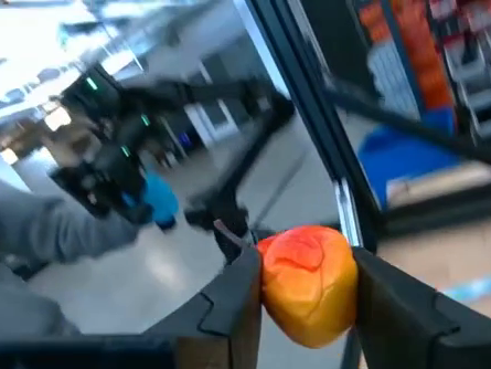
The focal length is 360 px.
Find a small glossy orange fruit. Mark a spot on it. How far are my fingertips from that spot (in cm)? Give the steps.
Where the fingertips would meet: pixel (303, 261), depth ≈ 10.9 cm
Small glossy orange fruit: pixel (308, 284), depth ≈ 9.0 cm
Forward = object depth - fingertip depth = 9.0 - 10.9 = -1.9 cm
Right of the fingertips ≈ -0.1 cm
Down from the fingertips ≈ 0.3 cm
Straight-line distance = √(forward² + right² + down²) = √((-1.9)² + (-0.1)² + 0.3²) = 1.9 cm
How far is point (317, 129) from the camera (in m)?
0.457
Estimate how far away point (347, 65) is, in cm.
388.5
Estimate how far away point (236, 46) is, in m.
4.792
